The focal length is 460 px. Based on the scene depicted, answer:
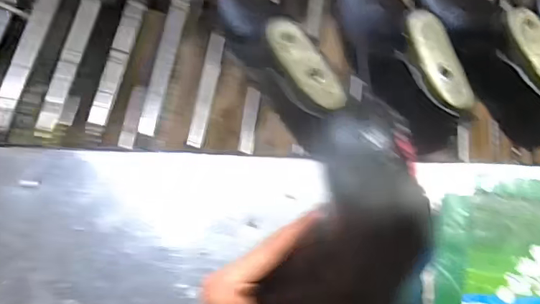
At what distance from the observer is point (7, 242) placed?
22.57 inches

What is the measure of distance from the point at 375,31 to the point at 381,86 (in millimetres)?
69

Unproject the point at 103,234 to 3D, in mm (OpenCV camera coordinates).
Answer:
(-177, 94, 567)

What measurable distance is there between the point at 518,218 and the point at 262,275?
0.883 ft

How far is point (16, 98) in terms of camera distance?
0.731m

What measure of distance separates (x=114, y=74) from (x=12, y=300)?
31.4cm

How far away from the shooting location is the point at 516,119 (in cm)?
49.8

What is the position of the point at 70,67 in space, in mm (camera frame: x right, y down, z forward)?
(-264, -115, 728)

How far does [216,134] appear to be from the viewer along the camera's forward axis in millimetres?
629

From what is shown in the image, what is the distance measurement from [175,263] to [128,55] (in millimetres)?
334

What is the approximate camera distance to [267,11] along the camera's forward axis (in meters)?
0.670

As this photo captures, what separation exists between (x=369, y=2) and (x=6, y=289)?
518 millimetres

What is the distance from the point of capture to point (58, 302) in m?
0.527

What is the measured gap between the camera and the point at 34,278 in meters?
0.546

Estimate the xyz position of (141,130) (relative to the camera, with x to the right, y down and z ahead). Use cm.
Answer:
(-15.6, -2.6, 65.1)

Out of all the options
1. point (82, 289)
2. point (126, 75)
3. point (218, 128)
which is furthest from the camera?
point (126, 75)

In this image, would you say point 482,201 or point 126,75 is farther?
point 126,75

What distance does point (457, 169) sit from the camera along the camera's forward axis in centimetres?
46.0

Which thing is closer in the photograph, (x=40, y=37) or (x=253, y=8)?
(x=253, y=8)

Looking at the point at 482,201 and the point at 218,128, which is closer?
the point at 482,201

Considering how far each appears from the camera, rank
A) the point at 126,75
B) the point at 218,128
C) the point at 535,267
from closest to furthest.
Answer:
the point at 535,267 < the point at 218,128 < the point at 126,75

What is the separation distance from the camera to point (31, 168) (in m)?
0.614

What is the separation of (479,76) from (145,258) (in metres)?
0.425
